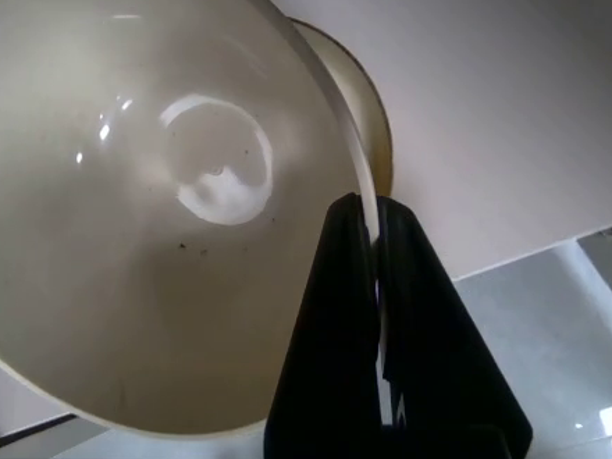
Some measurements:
The distance between the lens and pixel x=22, y=324 is 18.0 cm.
From the lens, pixel x=125, y=28 is about 17.8 cm away.
The distance between the lens and pixel x=194, y=88 is 19.9 cm.
Measured point to point, pixel x=194, y=88 and pixel x=138, y=419 are 13.5 cm apart.
Pixel x=562, y=399 sits 56.2 cm from the camera.
From the lens, pixel x=79, y=214 is about 20.3 cm away.
Pixel x=22, y=324 and pixel x=79, y=214 are 5.0 cm apart.
In camera coordinates, pixel x=138, y=419 has a depth of 17.5 cm.
